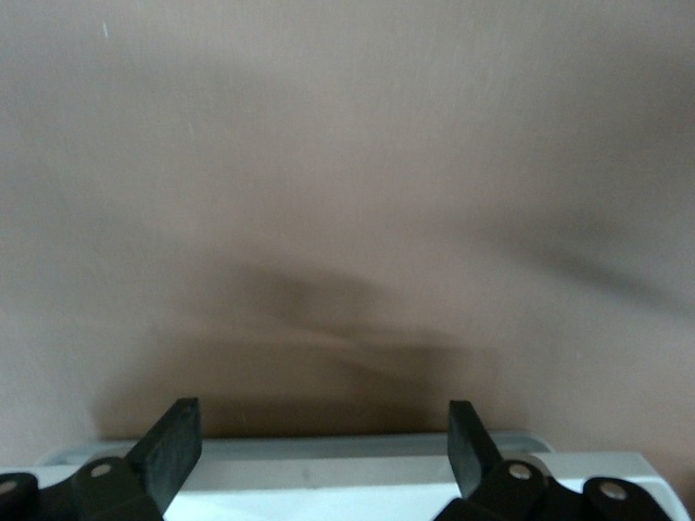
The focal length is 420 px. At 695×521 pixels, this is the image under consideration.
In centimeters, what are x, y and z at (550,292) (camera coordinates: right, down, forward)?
(10.2, 1.4, 21.4)

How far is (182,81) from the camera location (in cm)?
17.3

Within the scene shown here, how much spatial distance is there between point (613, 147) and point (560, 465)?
0.465 ft

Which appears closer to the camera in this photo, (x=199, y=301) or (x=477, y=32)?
(x=477, y=32)

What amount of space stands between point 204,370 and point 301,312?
6.5 centimetres

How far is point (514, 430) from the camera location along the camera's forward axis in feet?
0.817

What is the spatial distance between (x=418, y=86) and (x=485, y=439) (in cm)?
13.7

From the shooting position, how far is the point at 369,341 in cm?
22.3

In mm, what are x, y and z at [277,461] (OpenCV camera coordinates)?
(-31, 83, 176)

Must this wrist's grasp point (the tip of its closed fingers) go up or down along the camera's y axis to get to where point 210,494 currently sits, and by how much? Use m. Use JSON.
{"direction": "down", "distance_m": 0.027}

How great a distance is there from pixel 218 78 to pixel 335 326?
5.00 inches

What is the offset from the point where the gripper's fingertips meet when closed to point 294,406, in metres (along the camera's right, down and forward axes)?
(-0.021, 0.018, 0.074)

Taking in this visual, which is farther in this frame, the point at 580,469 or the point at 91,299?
the point at 91,299

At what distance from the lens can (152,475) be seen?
11.5 centimetres

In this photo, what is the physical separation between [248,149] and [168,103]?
0.037 meters

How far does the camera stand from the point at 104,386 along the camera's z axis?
230 mm

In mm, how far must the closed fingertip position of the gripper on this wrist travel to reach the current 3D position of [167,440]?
61

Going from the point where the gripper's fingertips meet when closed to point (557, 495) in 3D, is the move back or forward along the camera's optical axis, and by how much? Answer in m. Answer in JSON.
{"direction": "back", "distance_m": 0.062}

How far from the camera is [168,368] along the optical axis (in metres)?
0.227

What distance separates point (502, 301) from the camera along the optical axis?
21.5 centimetres

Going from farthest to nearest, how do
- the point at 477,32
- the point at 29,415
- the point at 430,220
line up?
the point at 29,415 > the point at 430,220 > the point at 477,32

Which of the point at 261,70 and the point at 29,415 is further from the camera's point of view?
the point at 29,415

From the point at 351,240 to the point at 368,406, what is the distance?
10.0 cm

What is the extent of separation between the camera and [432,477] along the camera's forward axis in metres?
0.177

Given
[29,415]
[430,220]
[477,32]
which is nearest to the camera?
[477,32]

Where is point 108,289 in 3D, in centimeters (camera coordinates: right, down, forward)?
(-12.1, 1.2, 20.8)

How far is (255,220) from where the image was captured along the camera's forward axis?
0.196 metres
